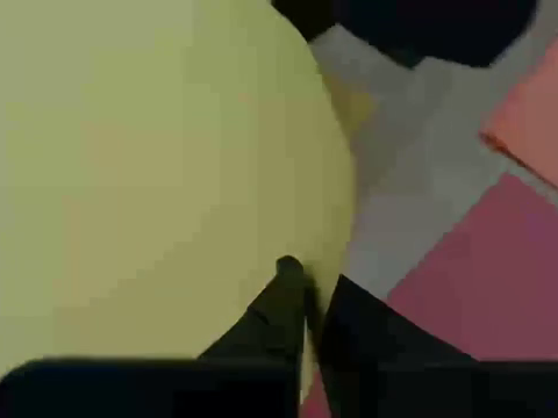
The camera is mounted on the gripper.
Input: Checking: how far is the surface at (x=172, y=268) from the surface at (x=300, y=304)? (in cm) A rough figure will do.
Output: 9 cm.
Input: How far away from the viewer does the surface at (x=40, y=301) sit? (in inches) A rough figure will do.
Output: 7 in.
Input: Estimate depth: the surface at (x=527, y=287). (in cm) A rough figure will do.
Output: 20 cm.
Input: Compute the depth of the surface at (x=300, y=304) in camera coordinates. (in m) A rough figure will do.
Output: 0.08 m.
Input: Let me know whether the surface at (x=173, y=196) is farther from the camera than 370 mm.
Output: No.
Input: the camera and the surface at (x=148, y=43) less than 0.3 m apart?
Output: Yes.
